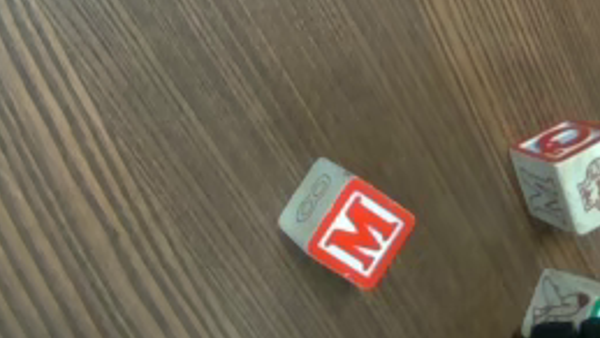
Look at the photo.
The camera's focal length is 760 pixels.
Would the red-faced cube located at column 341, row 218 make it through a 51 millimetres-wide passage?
yes

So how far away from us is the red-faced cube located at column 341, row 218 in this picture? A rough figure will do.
0.25 metres

